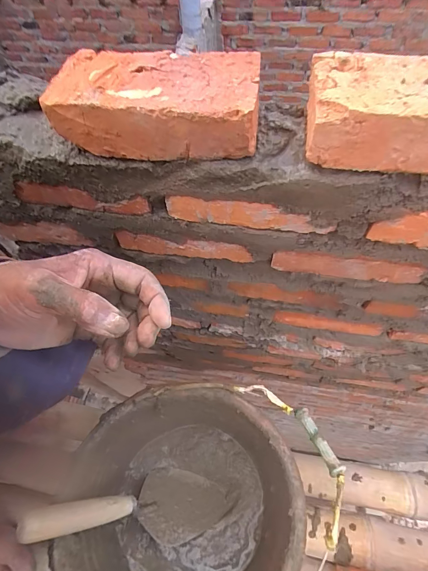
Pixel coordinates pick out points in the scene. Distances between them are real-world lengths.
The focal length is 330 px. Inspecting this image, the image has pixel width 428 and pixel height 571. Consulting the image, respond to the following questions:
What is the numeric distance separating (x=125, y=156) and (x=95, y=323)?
0.135 meters

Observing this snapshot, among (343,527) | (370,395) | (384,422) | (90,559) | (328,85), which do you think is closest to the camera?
(328,85)

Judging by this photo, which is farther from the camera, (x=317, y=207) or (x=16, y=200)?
(x=16, y=200)

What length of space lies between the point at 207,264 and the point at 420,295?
240mm

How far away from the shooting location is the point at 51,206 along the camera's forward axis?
33.9 centimetres

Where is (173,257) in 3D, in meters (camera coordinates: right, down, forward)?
(-0.047, -0.033, 0.383)

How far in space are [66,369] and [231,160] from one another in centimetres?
24.1

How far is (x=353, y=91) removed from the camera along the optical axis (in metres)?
0.218

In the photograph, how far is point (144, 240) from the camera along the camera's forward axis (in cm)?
36.3

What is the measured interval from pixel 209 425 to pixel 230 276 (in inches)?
10.36

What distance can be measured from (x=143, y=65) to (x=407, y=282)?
12.76 inches

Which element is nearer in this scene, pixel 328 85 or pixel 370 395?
pixel 328 85

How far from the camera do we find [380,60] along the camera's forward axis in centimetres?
23.3

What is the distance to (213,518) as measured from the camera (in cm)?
46.3

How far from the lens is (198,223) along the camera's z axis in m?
0.320

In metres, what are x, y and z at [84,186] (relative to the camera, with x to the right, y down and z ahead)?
(-0.119, -0.091, 0.302)

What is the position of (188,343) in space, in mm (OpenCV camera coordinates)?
(-51, 116, 661)

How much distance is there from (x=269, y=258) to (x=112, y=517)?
0.347 metres

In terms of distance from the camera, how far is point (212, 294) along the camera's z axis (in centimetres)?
46.3

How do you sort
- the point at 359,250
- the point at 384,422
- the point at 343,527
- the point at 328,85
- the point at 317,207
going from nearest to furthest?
the point at 328,85 → the point at 317,207 → the point at 359,250 → the point at 343,527 → the point at 384,422

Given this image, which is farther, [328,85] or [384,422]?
[384,422]

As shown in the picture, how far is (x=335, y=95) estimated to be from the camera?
21.5cm

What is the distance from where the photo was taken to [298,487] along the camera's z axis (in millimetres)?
372
